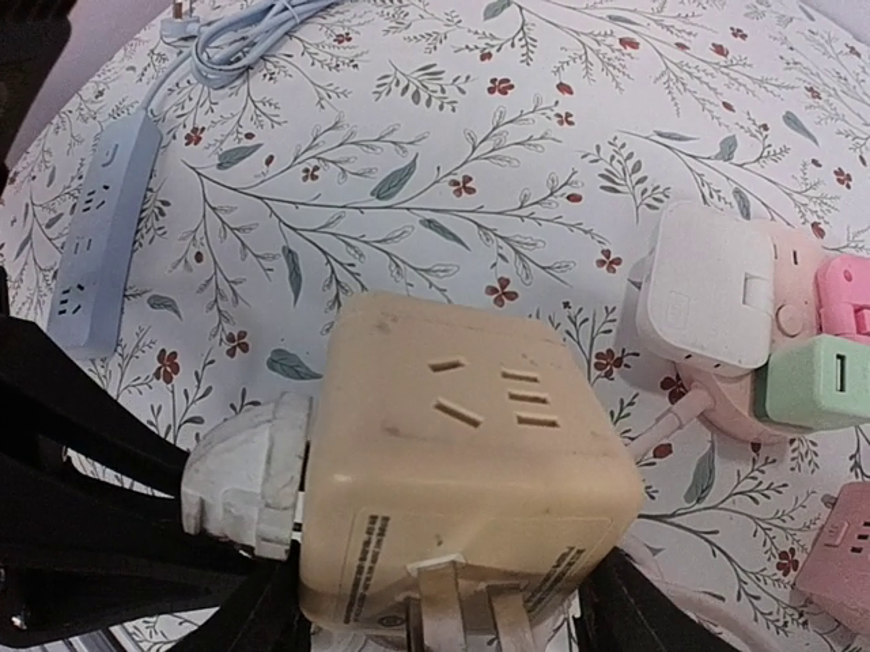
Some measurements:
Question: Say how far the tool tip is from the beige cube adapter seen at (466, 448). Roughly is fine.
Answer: About 0.04 m

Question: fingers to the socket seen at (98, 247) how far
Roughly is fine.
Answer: About 0.25 m

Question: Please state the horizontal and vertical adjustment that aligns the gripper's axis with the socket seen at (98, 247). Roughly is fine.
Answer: Left 0.20 m; up 0.04 m

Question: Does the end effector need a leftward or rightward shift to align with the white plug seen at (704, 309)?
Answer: Right

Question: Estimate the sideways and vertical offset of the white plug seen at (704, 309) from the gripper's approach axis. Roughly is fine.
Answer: Right 0.10 m; up 0.03 m

